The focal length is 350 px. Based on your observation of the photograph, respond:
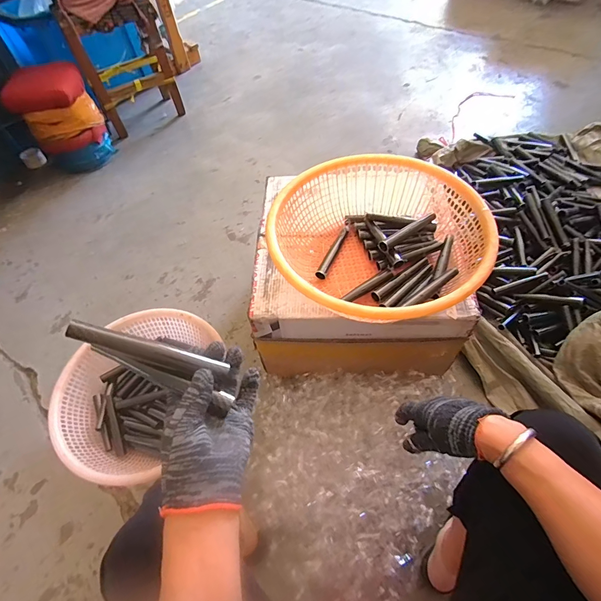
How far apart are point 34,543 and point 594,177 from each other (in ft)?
6.298

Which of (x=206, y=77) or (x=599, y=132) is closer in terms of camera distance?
(x=599, y=132)

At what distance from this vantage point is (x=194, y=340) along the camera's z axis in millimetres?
943

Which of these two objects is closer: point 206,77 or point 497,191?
point 497,191

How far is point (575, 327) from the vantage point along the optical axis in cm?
87.5

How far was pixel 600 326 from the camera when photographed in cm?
80.2

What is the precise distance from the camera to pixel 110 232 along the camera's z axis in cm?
126.7

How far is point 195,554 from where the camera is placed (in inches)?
10.95

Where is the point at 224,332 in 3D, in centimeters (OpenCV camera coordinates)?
(-21.9, 9.1, 101.8)

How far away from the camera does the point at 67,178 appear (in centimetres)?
143.0

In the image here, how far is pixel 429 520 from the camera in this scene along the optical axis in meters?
0.707

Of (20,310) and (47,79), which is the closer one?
(20,310)

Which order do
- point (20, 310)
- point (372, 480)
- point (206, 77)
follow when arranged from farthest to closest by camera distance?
point (206, 77) > point (20, 310) > point (372, 480)

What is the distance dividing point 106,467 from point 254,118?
148.4cm

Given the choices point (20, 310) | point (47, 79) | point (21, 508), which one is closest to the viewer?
point (21, 508)

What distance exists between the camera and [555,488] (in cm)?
34.4

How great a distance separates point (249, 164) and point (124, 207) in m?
0.504

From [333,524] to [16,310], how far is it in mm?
1109

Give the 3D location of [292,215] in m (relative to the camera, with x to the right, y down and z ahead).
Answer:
(-0.017, -0.180, 0.750)

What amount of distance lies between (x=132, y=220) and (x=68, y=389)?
0.684 meters

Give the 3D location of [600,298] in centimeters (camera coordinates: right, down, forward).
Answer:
(77.3, -0.5, 90.8)

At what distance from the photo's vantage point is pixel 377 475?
676 millimetres

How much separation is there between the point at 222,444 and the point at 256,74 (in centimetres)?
193.1
